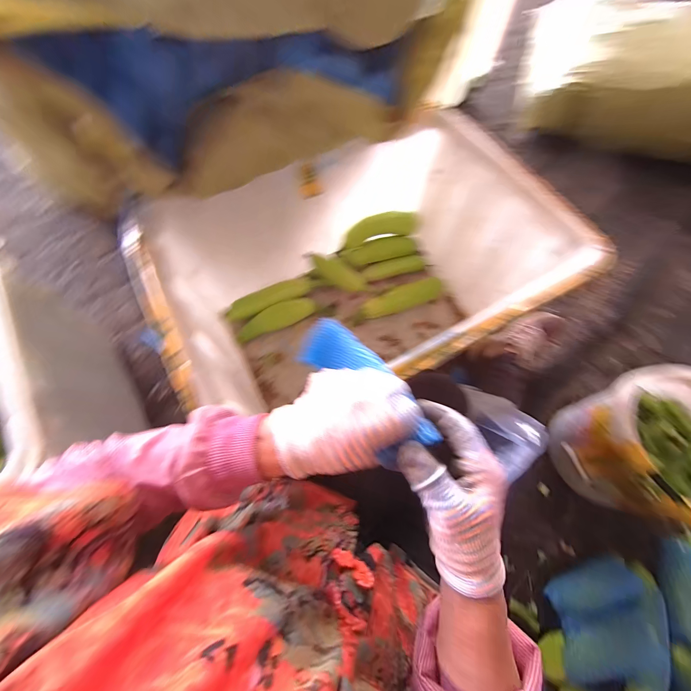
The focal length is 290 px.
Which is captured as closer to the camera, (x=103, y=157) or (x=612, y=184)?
(x=103, y=157)

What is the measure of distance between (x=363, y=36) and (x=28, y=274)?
96.7cm

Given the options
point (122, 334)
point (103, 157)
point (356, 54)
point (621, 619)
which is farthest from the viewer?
point (122, 334)

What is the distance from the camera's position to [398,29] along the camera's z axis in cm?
43.8

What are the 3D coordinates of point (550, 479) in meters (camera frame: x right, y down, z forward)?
(0.466, 0.304, 0.665)

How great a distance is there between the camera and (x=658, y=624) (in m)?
0.526

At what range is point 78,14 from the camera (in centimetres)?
28.1

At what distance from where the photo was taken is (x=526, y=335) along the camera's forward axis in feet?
2.332

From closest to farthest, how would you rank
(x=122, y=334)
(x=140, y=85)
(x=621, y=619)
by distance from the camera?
(x=140, y=85), (x=621, y=619), (x=122, y=334)

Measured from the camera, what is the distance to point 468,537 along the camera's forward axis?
0.672 feet

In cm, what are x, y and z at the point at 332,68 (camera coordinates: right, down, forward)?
(-2.0, -42.1, 44.4)

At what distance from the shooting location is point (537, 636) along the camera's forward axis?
54.7 cm

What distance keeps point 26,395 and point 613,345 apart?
4.162ft

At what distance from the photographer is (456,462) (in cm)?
23.1

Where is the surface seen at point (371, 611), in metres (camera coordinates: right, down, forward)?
(0.026, 0.261, 0.287)

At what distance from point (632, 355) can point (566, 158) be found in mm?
1162

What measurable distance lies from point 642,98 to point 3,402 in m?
2.057

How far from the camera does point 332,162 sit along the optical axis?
2.184 feet

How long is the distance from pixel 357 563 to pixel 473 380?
19.00 inches

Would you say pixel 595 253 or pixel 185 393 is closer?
pixel 185 393

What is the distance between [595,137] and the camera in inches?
51.60

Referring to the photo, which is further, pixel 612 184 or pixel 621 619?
pixel 612 184

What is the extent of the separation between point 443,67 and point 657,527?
0.969m
